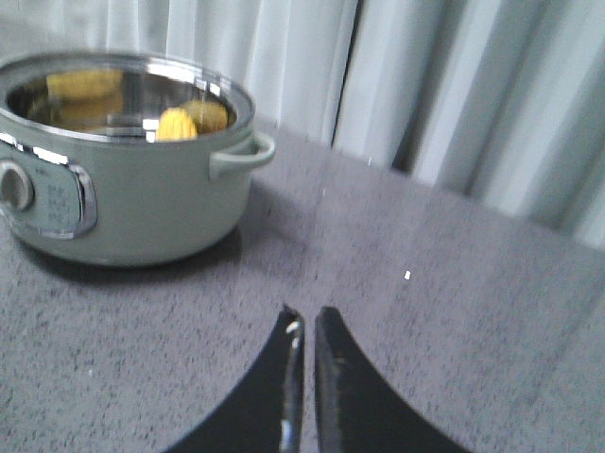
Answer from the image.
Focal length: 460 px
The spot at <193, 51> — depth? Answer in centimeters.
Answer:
Estimated at 85.0 centimeters.
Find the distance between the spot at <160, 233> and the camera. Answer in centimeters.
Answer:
I'd say 40.4 centimeters.
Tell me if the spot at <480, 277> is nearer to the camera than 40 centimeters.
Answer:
No.
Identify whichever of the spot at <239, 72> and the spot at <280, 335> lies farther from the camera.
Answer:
I think the spot at <239, 72>.
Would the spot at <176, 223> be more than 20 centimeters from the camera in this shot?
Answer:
Yes.
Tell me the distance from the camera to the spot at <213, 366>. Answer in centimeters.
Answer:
36.1 centimeters, roughly.
